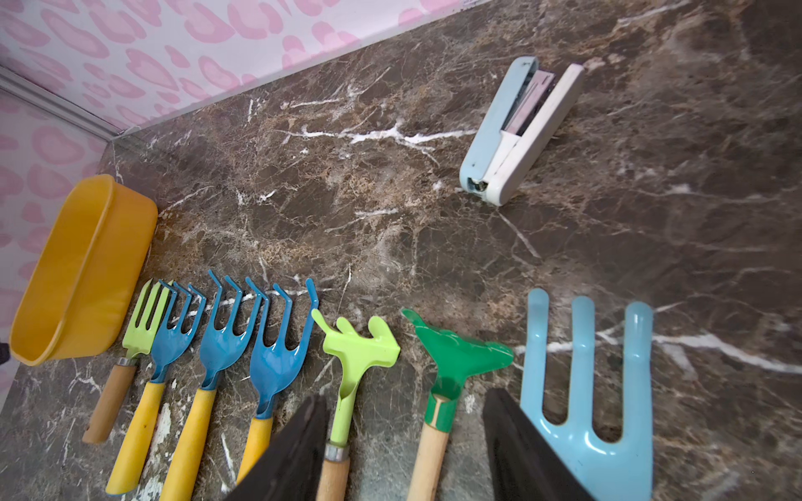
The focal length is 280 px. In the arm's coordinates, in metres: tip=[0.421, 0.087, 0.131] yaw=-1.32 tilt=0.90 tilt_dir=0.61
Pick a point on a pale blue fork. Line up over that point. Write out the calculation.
Pale blue fork: at (586, 411)
Where the gripper would land: (474, 390)
Offset right in the picture ≈ 0.065 m
Offset up in the picture ≈ -0.008 m
Picture right, in the arm's axes = (cos(yaw), sin(yaw)) = (cos(-1.32), sin(-1.32)) = (0.248, -0.969)
Picture up, in the arm's axes = (-sin(yaw), cos(yaw)) = (0.969, 0.248)
Move = offset right × picture right + offset up × picture up = 0.065 × (0.248, -0.969) + (-0.008) × (0.969, 0.248) = (0.008, -0.065) m
New position = tip + move = (0.421, 0.087) + (0.008, -0.065) = (0.429, 0.022) m
Length of the move = √(0.008² + (-0.065)²) = 0.065 m
Lined up before the move (within 0.02 m)? 0.065 ≥ 0.02, so no
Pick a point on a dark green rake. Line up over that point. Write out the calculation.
Dark green rake: at (455, 356)
Where the gripper would land: (474, 390)
Offset right in the picture ≈ -0.009 m
Offset up in the picture ≈ 0.021 m
Picture right, in the arm's axes = (cos(yaw), sin(yaw)) = (cos(-1.32), sin(-1.32)) = (0.248, -0.969)
Picture up, in the arm's axes = (-sin(yaw), cos(yaw)) = (0.969, 0.248)
Move = offset right × picture right + offset up × picture up = -0.009 × (0.248, -0.969) + 0.021 × (0.969, 0.248) = (0.018, 0.014) m
New position = tip + move = (0.421, 0.087) + (0.018, 0.014) = (0.439, 0.101) m
Length of the move = √(0.018² + 0.014²) = 0.023 m
Lined up before the move (within 0.02 m)? 0.023 ≥ 0.02, so no
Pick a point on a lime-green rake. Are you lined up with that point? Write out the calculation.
Lime-green rake: at (356, 346)
Where the gripper would land: (474, 390)
Offset right in the picture ≈ -0.091 m
Offset up in the picture ≈ 0.027 m
Picture right, in the arm's axes = (cos(yaw), sin(yaw)) = (cos(-1.32), sin(-1.32)) = (0.248, -0.969)
Picture up, in the arm's axes = (-sin(yaw), cos(yaw)) = (0.969, 0.248)
Move = offset right × picture right + offset up × picture up = -0.091 × (0.248, -0.969) + 0.027 × (0.969, 0.248) = (0.004, 0.095) m
New position = tip + move = (0.421, 0.087) + (0.004, 0.095) = (0.425, 0.182) m
Length of the move = √(0.004² + 0.095²) = 0.095 m
Lined up (within 0.02 m)? 0.095 ≥ 0.02, so no
